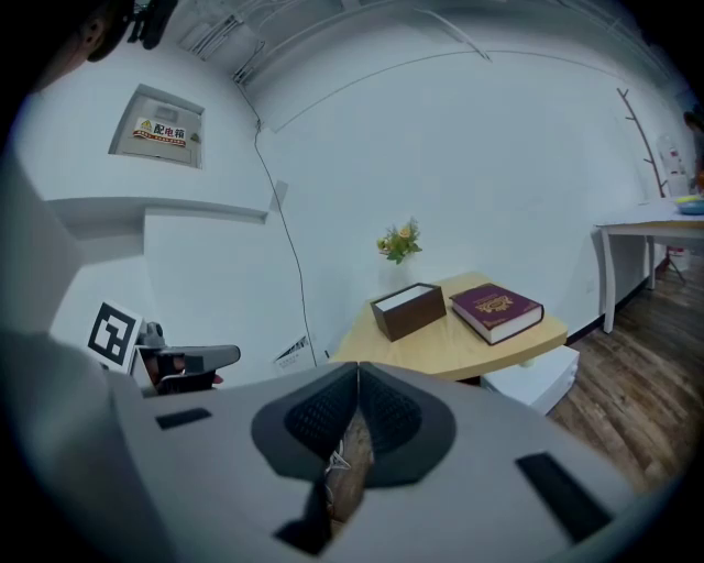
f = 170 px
Work out how far the box at (409,310) is from the camera's viewpoint. Answer: about 44.5 cm
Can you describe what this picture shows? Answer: A wide fisheye view from a gripper shows a white-walled room with a small wooden table holding a brown box, a thick maroon book and some flowers.
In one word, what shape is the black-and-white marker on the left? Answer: Square
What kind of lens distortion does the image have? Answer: Strong fisheye distortion with dark corners
